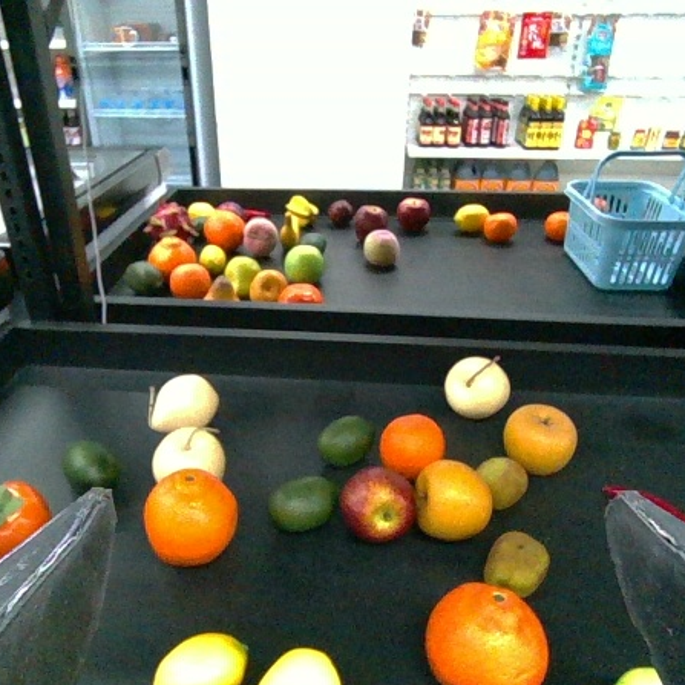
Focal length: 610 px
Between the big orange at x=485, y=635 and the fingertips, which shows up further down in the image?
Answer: In the image, the big orange at x=485, y=635 appears further down.
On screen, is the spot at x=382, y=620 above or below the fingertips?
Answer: The spot at x=382, y=620 appears below the fingertips in the photo.
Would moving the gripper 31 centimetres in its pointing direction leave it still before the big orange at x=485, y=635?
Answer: no
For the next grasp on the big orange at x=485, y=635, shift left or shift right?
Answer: Easy: right.
